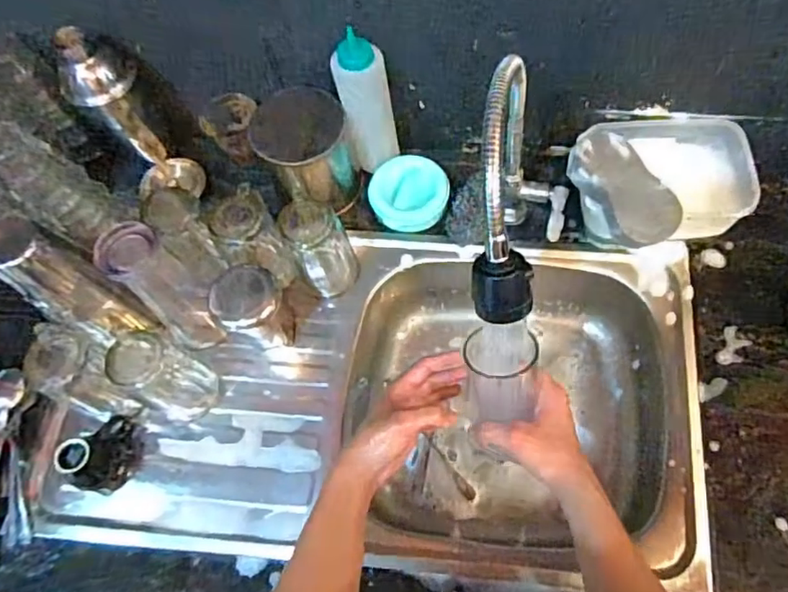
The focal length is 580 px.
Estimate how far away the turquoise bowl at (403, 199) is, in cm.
76.4
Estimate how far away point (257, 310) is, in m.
0.63
